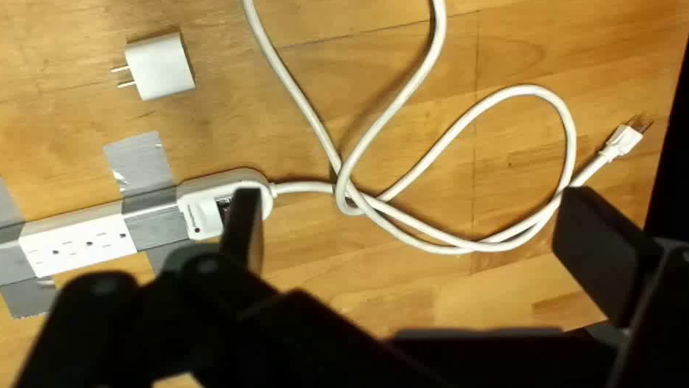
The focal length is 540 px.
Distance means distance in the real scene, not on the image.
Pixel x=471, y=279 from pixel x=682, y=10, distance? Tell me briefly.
My estimate is 0.32 meters.
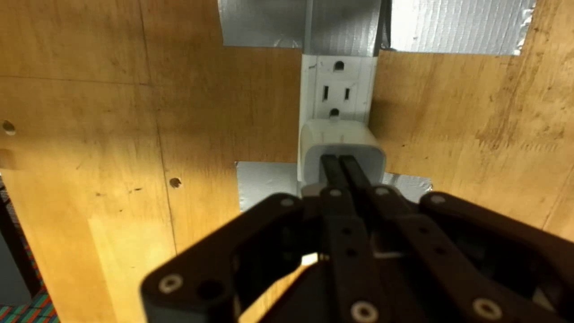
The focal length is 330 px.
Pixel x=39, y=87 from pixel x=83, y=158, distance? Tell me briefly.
My estimate is 0.06 meters.
